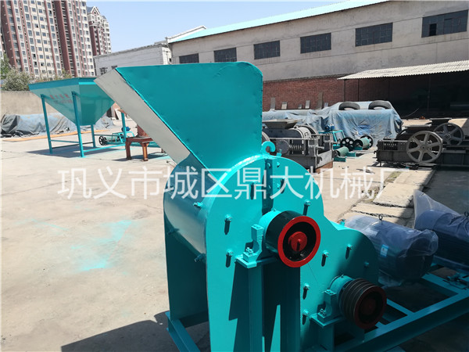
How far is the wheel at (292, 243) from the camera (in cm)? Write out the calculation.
Edge pixels: (292, 211), (292, 267)
Actual size: about 26.4 cm
Apparent size = 267 - 211 = 56 px
Focal length: about 350 px
Distance = focal length * actual size / apparent size = 350 * 26.4 / 56 = 165.0 cm
